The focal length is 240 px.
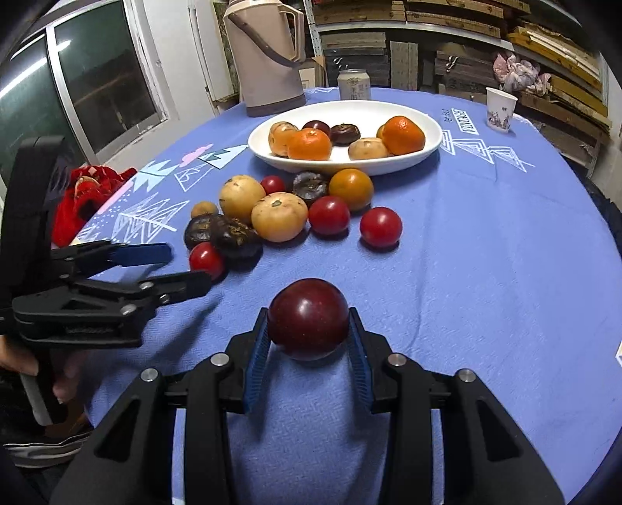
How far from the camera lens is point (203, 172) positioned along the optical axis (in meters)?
0.332

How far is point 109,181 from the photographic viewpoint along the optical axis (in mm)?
603

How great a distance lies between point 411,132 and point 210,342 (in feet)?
0.813

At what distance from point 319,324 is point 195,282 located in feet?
0.290

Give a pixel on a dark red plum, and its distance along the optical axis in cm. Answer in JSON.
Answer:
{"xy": [308, 318], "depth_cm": 9.7}

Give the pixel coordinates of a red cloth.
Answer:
(83, 198)

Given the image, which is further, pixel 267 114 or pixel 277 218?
pixel 267 114

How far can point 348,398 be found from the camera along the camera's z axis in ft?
0.358

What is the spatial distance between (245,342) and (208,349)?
74mm

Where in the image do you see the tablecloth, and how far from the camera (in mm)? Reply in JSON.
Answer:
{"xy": [485, 241], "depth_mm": 159}

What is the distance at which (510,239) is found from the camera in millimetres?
154

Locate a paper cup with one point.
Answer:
(500, 108)

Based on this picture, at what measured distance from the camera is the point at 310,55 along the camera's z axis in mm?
1112

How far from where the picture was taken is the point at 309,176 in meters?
0.210

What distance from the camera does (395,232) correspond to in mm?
161

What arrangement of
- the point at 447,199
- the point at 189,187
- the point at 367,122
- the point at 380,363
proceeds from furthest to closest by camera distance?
the point at 367,122, the point at 189,187, the point at 447,199, the point at 380,363

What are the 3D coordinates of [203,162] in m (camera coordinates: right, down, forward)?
(-0.178, -0.159, 0.360)

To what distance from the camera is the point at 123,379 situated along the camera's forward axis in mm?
125

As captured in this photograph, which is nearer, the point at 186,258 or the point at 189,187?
the point at 186,258

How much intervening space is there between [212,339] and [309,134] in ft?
0.691

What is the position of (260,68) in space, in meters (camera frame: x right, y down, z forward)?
(-0.106, -0.425, 0.412)

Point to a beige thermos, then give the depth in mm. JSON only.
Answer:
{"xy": [266, 54], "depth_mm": 373}
